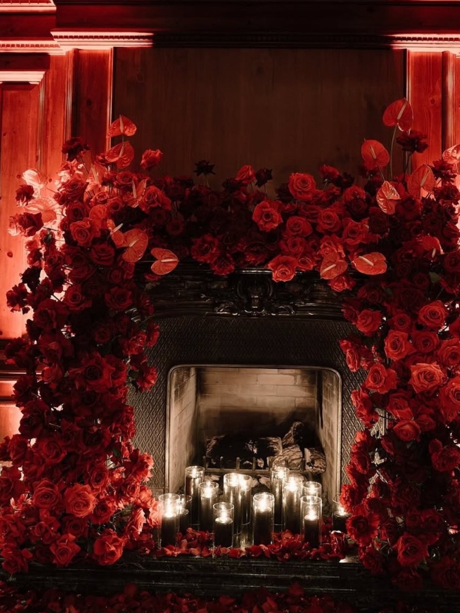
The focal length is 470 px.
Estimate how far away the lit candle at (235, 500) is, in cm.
230.9
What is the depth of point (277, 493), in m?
2.490
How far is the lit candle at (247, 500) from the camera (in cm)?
233.8
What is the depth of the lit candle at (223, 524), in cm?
217.6
